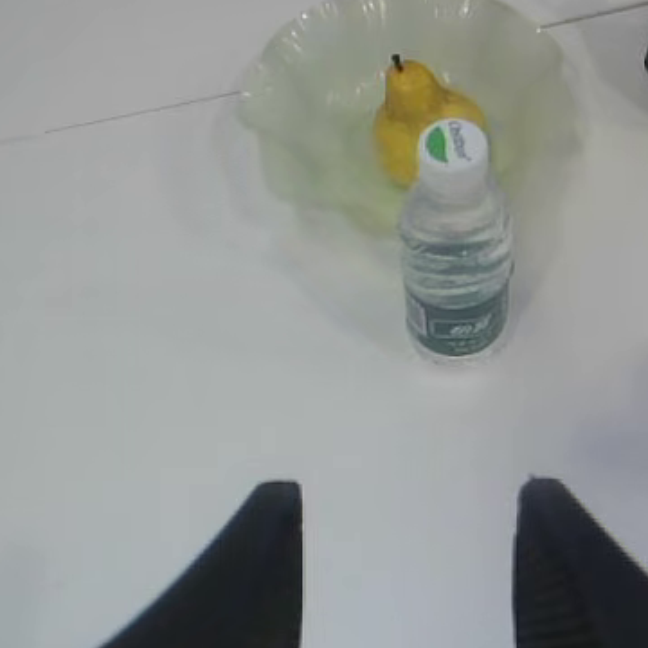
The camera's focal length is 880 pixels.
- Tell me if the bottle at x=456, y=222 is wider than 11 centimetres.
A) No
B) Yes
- A
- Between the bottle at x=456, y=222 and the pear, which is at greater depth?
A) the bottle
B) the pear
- B
